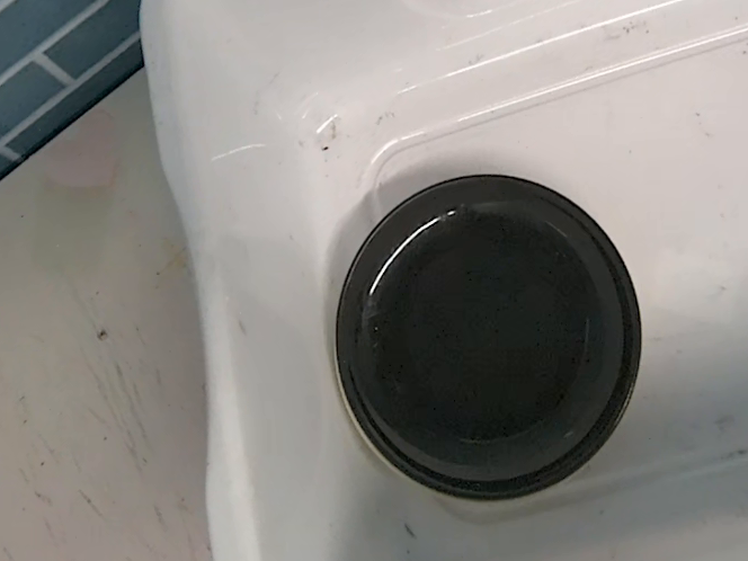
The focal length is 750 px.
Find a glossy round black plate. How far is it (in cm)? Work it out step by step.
Pixel: (490, 301)
Opposite edges: (337, 337), (639, 337)
Size in the image = 639 − 337 = 302 px
Real size ≈ 14.9 cm
Distance from the camera = focal length × real size ÷ size in the image = 750 × 14.9 ÷ 302 = 37.0 cm
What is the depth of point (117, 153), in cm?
47.3
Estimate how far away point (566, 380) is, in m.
0.370
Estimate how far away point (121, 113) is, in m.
0.480
